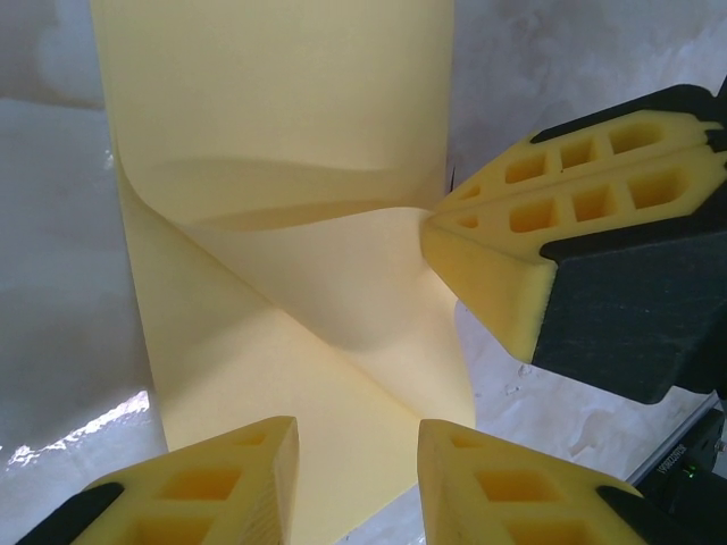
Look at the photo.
depth difference (point (634, 405) farther than point (551, 295)) (inches): 8.1
range point (362, 304) to point (551, 295) (inches): 2.2
nearest to cam (point (362, 304)|point (715, 211)): point (715, 211)
